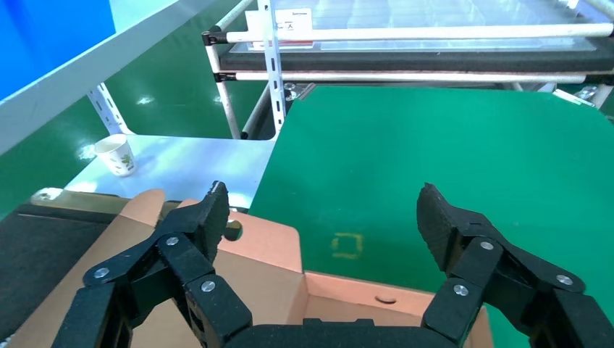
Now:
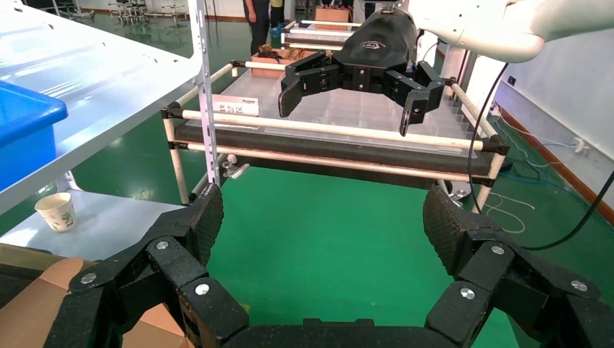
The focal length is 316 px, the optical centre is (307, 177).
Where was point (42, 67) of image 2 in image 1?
out of view
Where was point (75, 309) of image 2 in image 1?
on the gripper
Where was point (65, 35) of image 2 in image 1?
out of view
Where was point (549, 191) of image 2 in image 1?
out of view
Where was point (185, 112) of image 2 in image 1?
[230, 35]
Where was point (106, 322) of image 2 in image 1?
on the gripper
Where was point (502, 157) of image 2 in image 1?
out of view
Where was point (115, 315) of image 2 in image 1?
on the gripper
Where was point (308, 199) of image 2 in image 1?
[396, 112]
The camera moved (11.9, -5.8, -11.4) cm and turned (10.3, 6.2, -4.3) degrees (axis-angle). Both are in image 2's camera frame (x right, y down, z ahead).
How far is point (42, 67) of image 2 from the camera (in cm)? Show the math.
In image 1: out of view, so can't triangulate
Depth by eye ≈ 59.6 cm
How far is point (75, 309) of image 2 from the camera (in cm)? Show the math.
In image 1: it moves with the camera, so can't triangulate
Depth by eye ≈ 8.1 cm
